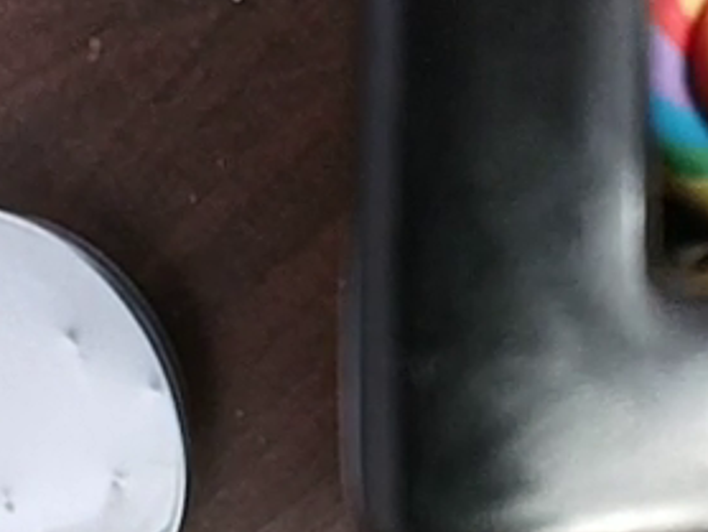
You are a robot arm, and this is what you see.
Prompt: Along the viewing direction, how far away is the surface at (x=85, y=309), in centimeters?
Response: 16.0 centimeters

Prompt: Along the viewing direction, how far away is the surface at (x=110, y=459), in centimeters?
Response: 16.5 centimeters

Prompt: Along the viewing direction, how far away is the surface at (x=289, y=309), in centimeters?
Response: 15.7 centimeters

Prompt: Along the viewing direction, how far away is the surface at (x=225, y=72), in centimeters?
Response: 15.2 centimeters

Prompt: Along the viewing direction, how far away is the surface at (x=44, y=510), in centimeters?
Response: 16.9 centimeters

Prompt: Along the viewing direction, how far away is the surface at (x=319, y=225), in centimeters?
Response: 15.5 centimeters

